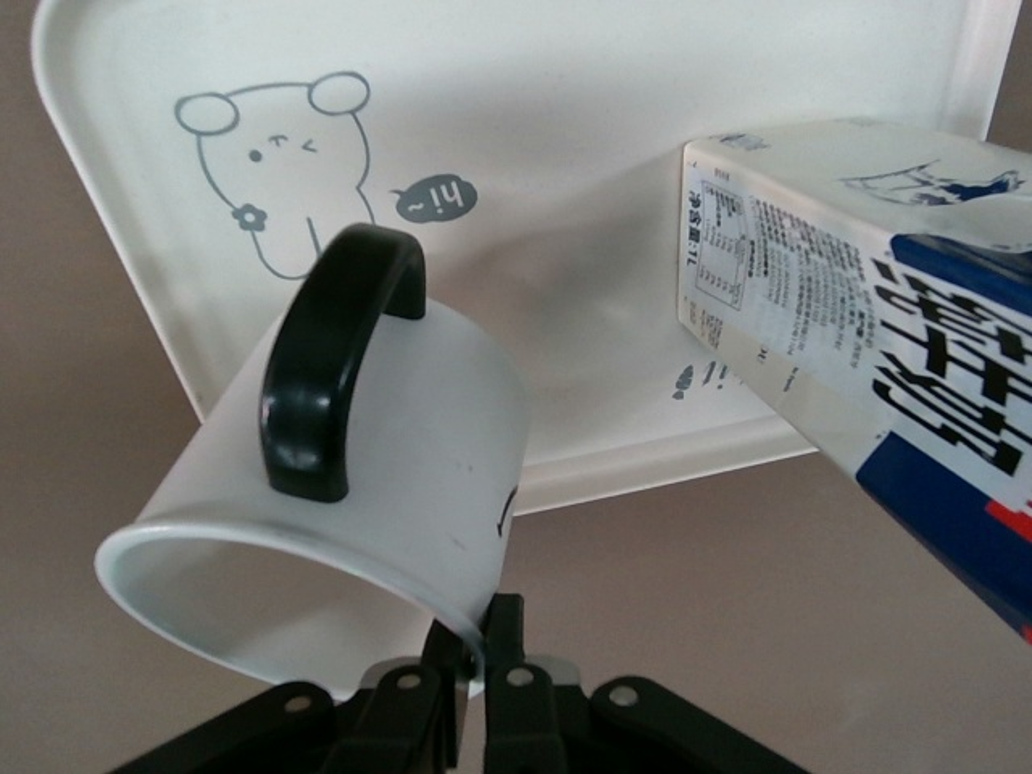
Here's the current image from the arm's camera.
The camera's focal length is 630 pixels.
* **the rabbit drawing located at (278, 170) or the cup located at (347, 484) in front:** cup
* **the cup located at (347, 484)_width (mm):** 77
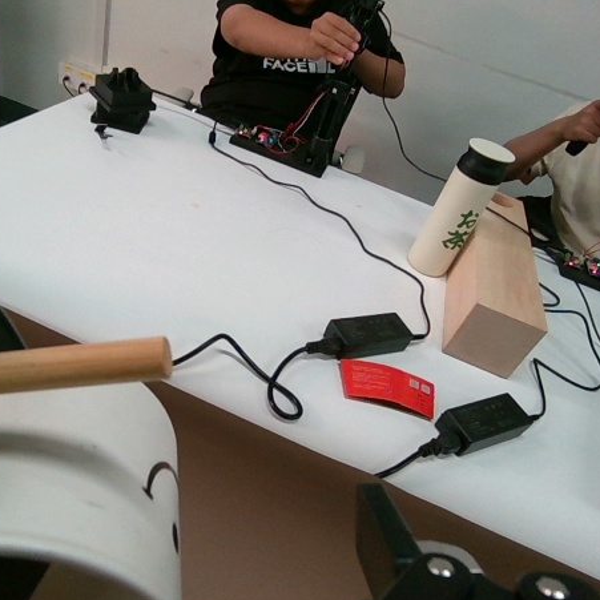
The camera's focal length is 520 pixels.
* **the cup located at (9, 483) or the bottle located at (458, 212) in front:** cup
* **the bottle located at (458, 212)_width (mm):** 64
